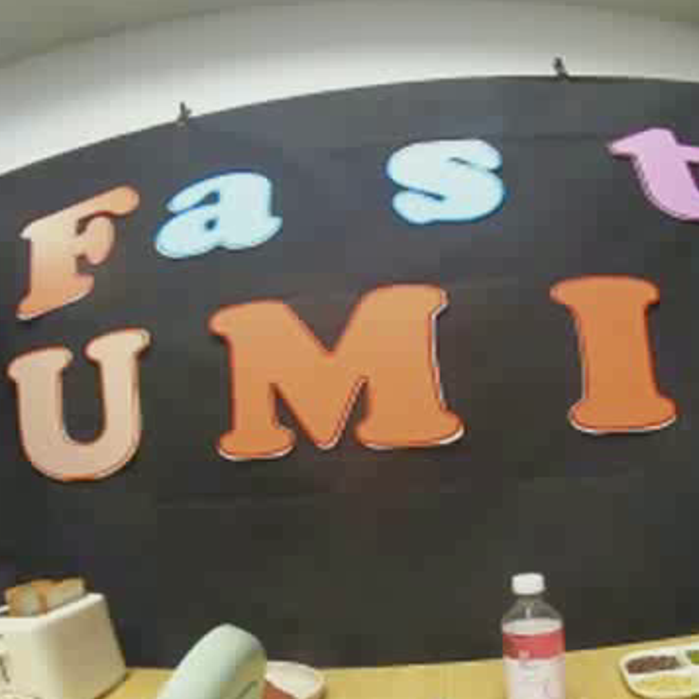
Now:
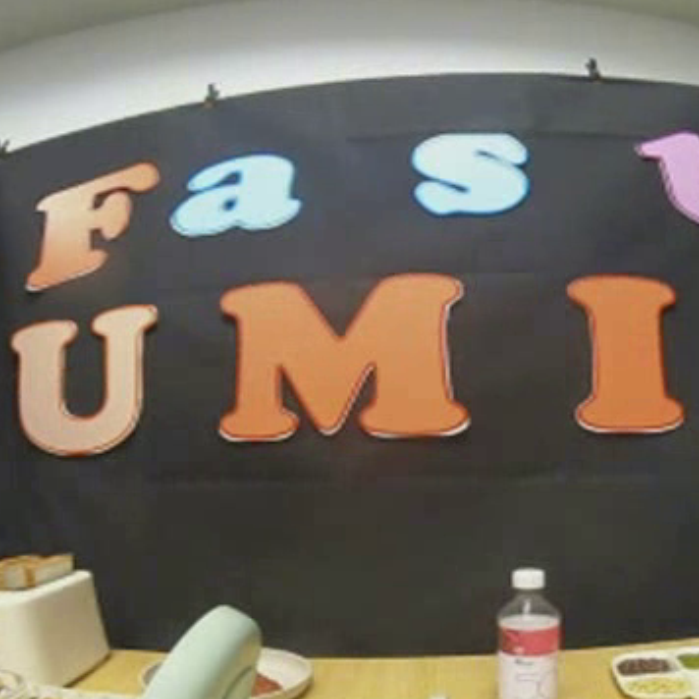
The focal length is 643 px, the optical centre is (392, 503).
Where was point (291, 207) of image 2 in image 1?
[272, 223]
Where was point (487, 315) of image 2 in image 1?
[473, 322]
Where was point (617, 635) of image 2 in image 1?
[621, 635]
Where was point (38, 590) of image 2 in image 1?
[52, 614]
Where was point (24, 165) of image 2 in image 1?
[5, 193]
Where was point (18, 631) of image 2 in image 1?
[35, 654]
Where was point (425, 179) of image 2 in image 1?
[401, 189]
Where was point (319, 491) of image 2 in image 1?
[320, 506]
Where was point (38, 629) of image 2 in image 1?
[54, 651]
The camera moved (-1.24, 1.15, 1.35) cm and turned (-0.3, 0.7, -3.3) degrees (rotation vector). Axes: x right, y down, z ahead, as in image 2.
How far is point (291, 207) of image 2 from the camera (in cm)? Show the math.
In image 1: (272, 223)
Lens distortion: too large to triangulate
Estimated depth ≈ 88.0 cm
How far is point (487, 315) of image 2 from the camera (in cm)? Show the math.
In image 1: (473, 322)
Lens distortion: too large to triangulate
Estimated depth ≈ 84.1 cm
